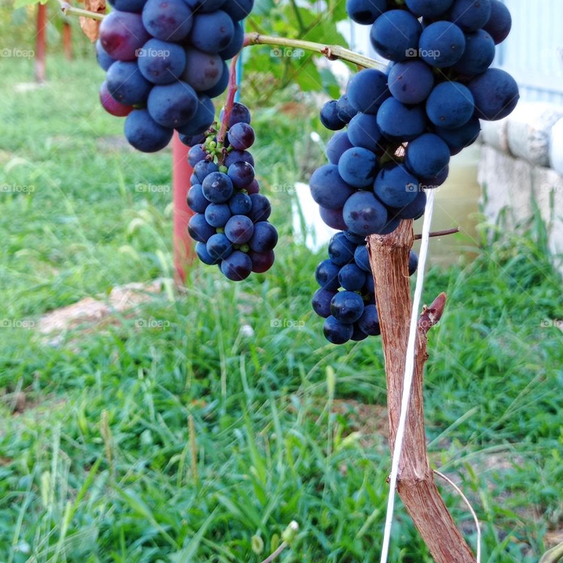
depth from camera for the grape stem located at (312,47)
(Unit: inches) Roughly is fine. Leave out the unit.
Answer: 26
